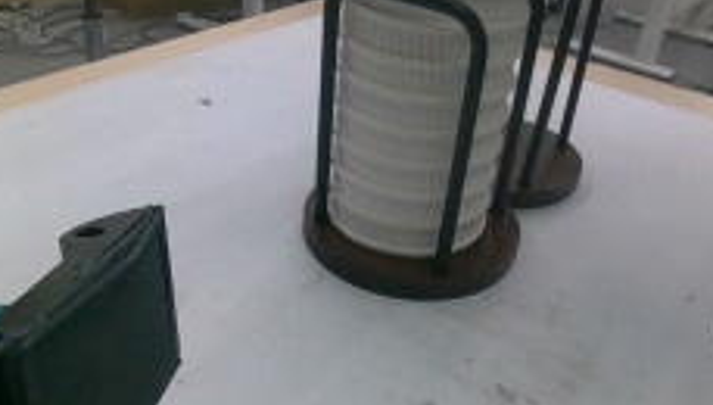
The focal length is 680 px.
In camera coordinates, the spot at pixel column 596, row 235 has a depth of 14 inches.
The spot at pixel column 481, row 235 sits 13 inches from the camera.
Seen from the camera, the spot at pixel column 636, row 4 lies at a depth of 136 inches.
